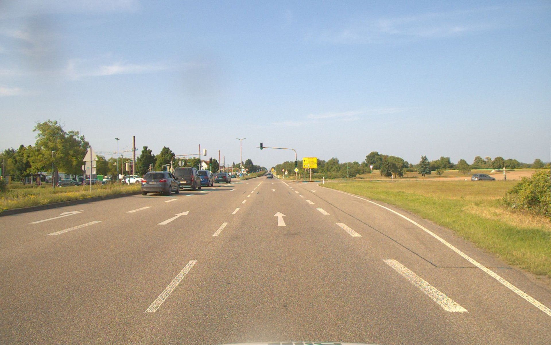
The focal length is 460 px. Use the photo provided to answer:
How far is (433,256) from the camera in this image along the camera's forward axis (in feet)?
28.0

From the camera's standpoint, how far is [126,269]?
714 cm

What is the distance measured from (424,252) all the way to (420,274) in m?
2.02

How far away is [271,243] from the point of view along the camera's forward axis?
980 cm

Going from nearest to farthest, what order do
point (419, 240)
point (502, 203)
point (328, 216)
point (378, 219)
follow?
point (419, 240) → point (378, 219) → point (328, 216) → point (502, 203)

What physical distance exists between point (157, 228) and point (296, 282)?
6933mm

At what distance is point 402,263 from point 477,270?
1.18m

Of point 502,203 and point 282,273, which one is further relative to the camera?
point 502,203

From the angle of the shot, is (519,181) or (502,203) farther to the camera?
(502,203)

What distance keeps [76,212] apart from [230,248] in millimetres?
10033

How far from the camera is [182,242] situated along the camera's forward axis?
32.7ft

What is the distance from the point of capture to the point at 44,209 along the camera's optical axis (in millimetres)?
18192

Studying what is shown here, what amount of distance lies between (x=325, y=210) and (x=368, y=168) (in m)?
62.5

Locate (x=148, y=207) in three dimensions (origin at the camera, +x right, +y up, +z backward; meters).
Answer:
(-5.43, -1.48, -19.14)

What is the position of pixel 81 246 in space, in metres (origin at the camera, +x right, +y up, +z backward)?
(-3.93, -1.46, -9.20)

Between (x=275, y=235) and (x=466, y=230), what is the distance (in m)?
5.22

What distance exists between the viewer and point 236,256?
8.46 m

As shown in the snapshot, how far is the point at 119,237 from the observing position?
10.7 m

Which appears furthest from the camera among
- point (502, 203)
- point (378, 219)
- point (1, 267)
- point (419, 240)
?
point (502, 203)

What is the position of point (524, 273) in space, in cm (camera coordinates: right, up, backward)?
(382, -154, -723)

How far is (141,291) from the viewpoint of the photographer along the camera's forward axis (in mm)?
5902

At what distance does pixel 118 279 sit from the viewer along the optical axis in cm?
654

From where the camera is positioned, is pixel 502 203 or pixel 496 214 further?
pixel 502 203
